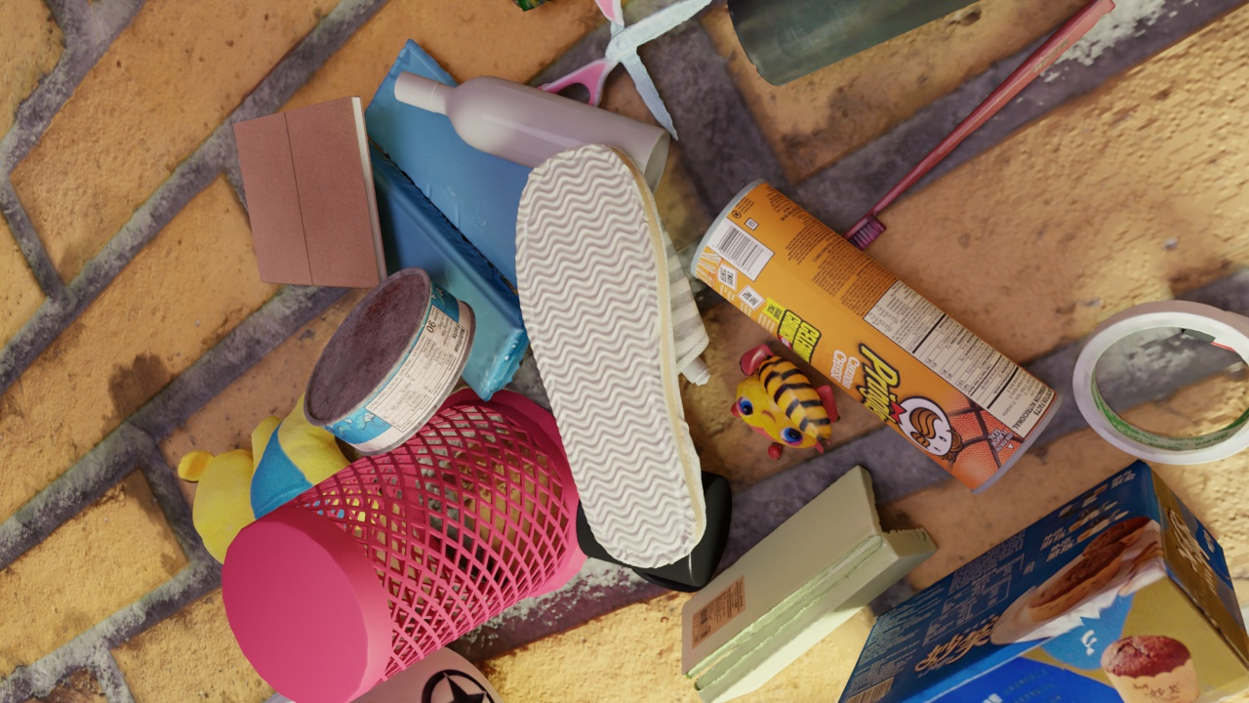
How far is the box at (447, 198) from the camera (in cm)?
68.2
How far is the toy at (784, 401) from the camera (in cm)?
57.8
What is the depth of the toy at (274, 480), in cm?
82.1
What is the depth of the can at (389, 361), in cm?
62.8
